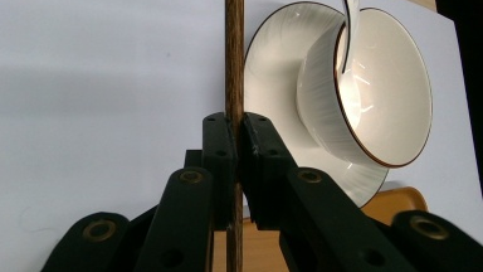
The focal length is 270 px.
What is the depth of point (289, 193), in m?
0.072
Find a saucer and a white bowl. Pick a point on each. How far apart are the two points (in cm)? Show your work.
Saucer: at (294, 25), depth ≈ 23.6 cm
White bowl: at (365, 106), depth ≈ 23.6 cm
Gap across the image ≈ 9.3 cm
Depth gap = 23.6 - 23.6 = 0.0 cm
Distance = √(gap across the image² + depth gap²) = √(9.3² + 0.0²) = 9.3 cm
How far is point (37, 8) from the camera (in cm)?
16.2
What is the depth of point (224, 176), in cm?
7.8
